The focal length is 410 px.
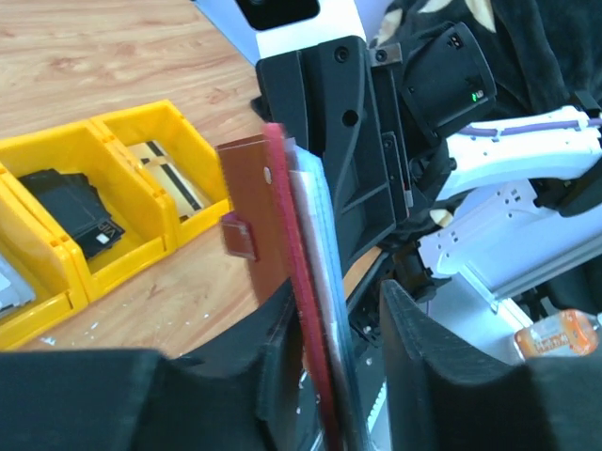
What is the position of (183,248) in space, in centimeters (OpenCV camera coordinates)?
(-15.7, 3.2, 57.4)

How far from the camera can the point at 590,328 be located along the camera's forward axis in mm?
759

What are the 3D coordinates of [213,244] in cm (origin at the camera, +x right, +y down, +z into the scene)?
(-12.4, 2.8, 60.2)

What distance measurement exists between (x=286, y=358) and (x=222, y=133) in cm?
68.3

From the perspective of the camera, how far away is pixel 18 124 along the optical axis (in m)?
0.548

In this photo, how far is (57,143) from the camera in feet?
1.613

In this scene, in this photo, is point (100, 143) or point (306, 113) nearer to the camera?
point (306, 113)

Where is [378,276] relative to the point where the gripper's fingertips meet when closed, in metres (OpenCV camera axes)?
(0.129, 0.075, 0.595)

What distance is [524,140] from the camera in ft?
1.197

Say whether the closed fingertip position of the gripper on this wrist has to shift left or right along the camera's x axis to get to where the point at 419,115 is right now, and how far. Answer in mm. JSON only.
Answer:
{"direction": "right", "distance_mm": 64}

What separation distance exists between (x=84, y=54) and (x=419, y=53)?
588 millimetres

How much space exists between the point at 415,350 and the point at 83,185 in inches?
21.04

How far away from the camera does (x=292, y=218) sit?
96 millimetres

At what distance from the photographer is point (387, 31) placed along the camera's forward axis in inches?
26.67

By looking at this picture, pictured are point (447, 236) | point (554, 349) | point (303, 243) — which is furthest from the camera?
point (554, 349)

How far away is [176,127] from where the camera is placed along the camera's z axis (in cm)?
60.2

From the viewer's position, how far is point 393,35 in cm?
65.5

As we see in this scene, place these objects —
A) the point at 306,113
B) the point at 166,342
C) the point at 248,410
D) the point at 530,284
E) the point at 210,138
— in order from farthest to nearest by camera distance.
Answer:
the point at 530,284
the point at 210,138
the point at 166,342
the point at 306,113
the point at 248,410

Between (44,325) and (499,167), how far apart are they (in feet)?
1.510

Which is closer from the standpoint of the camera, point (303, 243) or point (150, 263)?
point (303, 243)

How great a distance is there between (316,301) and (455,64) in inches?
8.67

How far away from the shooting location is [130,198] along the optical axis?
20.46 inches

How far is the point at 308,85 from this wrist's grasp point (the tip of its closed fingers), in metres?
0.106

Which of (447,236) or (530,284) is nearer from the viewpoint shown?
(447,236)

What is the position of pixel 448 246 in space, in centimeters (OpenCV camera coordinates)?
(21.7, 3.1, 57.7)

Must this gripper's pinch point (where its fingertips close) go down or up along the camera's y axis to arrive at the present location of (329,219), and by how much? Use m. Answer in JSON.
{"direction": "up", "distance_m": 0.022}

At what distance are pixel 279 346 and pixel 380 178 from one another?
14.7 centimetres
